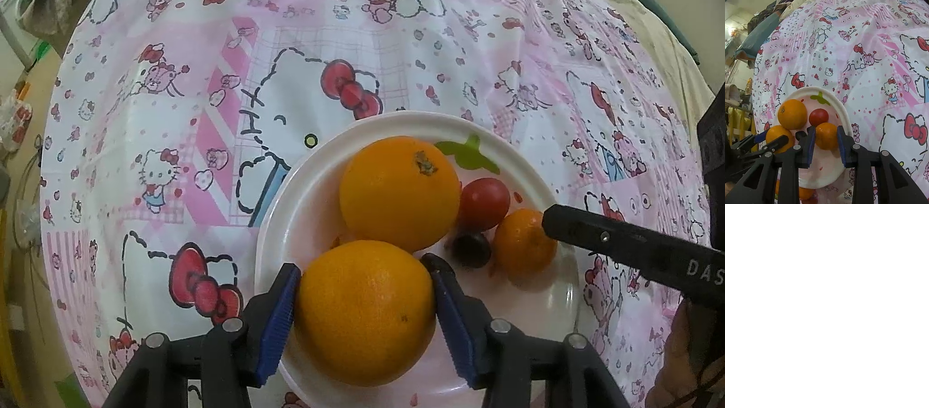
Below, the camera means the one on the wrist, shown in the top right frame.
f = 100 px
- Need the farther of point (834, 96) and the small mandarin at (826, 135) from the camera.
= point (834, 96)
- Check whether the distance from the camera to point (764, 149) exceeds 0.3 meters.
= No.
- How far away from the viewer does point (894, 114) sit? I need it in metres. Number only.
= 0.103
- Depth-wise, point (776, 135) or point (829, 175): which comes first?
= point (829, 175)
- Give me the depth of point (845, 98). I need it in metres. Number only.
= 0.160
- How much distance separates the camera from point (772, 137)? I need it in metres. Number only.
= 0.160
